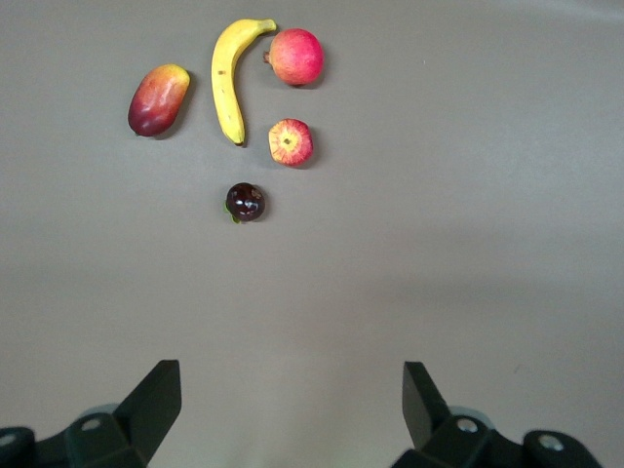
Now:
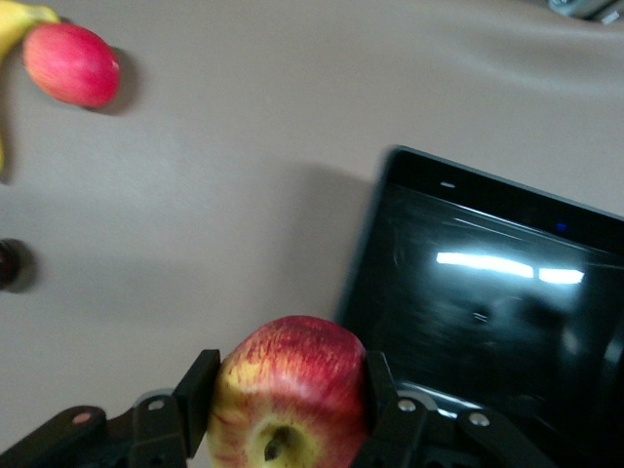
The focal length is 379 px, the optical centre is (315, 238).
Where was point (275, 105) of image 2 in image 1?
[430, 67]
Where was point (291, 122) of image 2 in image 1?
[442, 78]
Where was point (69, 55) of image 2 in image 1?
[305, 50]
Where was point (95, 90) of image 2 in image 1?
[313, 72]
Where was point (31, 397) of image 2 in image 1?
[275, 292]
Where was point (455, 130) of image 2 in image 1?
[568, 67]
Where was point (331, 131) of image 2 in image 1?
[472, 81]
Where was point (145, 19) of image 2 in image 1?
[332, 17]
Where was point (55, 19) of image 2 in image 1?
[275, 27]
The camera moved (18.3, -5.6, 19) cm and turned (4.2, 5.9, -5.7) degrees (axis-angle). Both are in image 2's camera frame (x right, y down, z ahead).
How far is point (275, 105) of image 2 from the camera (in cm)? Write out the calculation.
Same point in image 1: (430, 67)
Lens distortion: small
Corrected for the turn = (430, 67) rotated by (-4.2, -5.9, 5.7) degrees = (400, 113)
Parallax in x = 400 - 275 = 125 px
Pixels from centre = 400 - 315 = 85 px
Depth = (focal length × move right - pixels from centre × move ahead) / parallax = (379 × 18.3 - 85 × 19) / 125 = (6935.7 - 1615) / 125 = 5320.7 / 125 = 42.6 cm
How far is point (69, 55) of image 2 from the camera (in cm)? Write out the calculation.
Same point in image 1: (305, 50)
Lens distortion: small
Corrected for the turn = (305, 50) rotated by (-4.2, -5.9, 5.7) degrees = (284, 81)
Parallax in x = 284 - 69 = 215 px
Pixels from centre = 284 - 315 = -31 px
Depth = (focal length × move right - pixels from centre × move ahead) / parallax = (379 × 18.3 - (-31) × 19) / 215 = (6935.7 - (-589)) / 215 = 7524.7 / 215 = 35.0 cm
